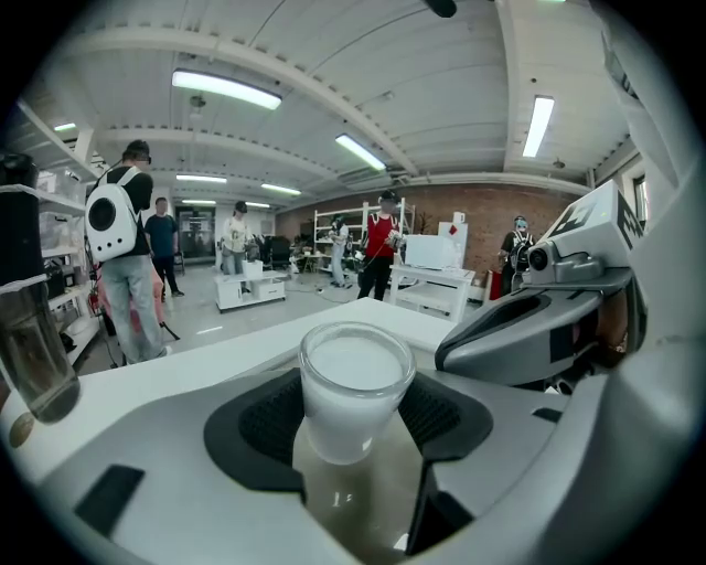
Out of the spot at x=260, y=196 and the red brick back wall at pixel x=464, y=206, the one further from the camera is the spot at x=260, y=196.
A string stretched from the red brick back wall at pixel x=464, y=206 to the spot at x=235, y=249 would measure 14.7 ft.
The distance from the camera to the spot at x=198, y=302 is 7.0 ft.
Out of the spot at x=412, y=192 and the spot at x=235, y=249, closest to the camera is the spot at x=235, y=249.
